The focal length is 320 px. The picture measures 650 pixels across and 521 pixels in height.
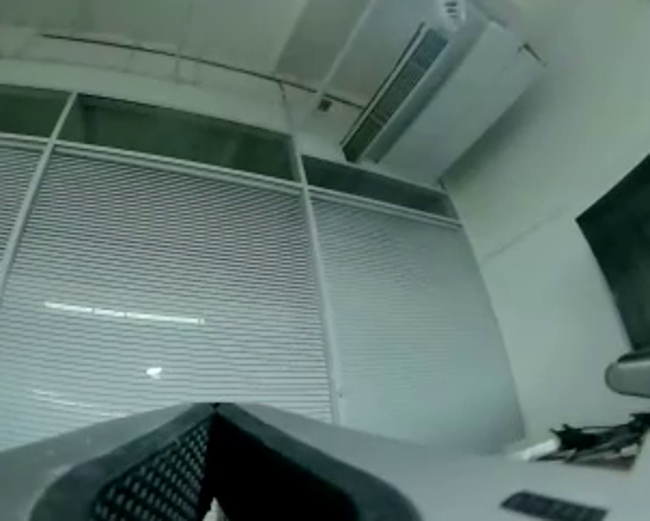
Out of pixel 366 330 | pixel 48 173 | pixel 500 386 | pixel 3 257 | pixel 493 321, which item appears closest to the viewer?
pixel 3 257

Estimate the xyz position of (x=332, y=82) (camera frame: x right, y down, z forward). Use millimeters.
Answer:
(119, -1342, 2347)

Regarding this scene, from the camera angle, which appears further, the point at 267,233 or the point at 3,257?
the point at 267,233

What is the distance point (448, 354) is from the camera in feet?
5.622

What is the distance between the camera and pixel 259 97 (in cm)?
196.5

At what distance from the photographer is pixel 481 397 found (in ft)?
5.596

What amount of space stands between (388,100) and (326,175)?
0.570 metres

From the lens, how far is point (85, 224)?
3.280ft

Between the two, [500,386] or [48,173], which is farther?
[500,386]

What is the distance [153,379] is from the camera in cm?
92.4

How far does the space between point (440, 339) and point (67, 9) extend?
2963 mm

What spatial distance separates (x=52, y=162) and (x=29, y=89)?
0.618m

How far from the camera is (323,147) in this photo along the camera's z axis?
2020 millimetres

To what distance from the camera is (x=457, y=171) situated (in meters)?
2.490

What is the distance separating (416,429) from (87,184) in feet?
5.817

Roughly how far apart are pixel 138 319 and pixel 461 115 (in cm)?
206.0

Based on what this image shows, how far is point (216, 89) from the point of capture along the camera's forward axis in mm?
1797

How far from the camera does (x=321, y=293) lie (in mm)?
1457

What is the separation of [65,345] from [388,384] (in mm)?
1283

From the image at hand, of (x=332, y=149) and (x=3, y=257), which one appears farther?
(x=332, y=149)

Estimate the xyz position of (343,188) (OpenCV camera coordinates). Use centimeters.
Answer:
(11.6, -41.9, 193.1)

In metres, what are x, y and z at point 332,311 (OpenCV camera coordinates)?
(0.036, 0.220, 1.451)

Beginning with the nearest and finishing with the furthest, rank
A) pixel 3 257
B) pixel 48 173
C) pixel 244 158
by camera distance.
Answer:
1. pixel 3 257
2. pixel 48 173
3. pixel 244 158
